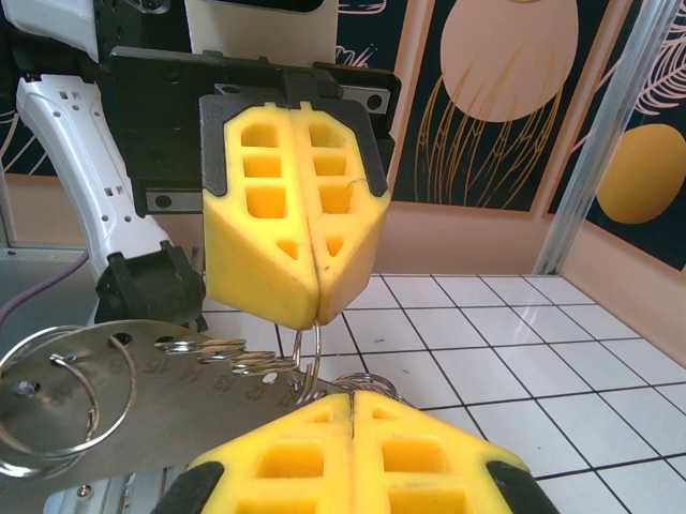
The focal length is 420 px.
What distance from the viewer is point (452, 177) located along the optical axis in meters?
0.79

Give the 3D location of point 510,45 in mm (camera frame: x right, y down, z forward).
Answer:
(279, -359, 698)

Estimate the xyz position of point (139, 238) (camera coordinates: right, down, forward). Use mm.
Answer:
(-187, -21, 388)

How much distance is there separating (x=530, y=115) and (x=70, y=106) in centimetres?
71.2

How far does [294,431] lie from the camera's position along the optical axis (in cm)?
7.3

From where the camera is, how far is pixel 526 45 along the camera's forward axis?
27.70 inches

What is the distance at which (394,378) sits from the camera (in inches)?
20.41

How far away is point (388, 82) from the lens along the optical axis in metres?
0.16

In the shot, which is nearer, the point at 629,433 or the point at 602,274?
the point at 629,433

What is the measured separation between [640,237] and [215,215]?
0.86m

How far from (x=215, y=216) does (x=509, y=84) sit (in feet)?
2.50

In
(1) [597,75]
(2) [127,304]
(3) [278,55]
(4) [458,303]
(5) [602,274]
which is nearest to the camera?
(3) [278,55]

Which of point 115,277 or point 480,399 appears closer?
point 115,277

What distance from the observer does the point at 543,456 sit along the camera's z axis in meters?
0.45

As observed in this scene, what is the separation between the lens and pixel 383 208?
11.7 cm

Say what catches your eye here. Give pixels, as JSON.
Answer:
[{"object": "keyring", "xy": [308, 352]}, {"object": "flat numbered metal tag", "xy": [130, 375]}]

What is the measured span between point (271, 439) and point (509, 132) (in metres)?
0.81

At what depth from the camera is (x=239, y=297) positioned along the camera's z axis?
11.2cm
